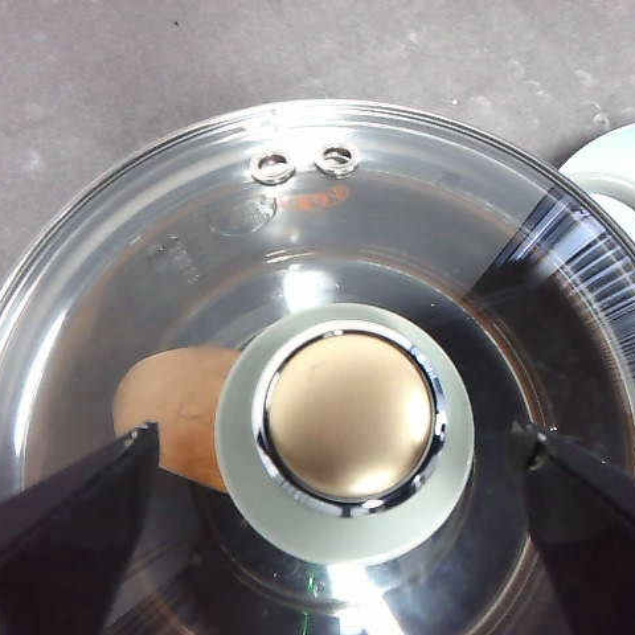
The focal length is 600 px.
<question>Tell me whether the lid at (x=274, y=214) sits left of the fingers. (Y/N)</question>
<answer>Y.</answer>
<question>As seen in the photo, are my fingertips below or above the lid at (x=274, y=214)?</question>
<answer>Below.</answer>
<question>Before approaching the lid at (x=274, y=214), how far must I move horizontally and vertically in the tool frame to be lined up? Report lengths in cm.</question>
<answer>Left 2.4 centimeters, then up 2.7 centimeters.</answer>
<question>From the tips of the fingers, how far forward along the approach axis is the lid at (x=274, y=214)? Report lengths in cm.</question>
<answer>About 12.1 centimeters.</answer>
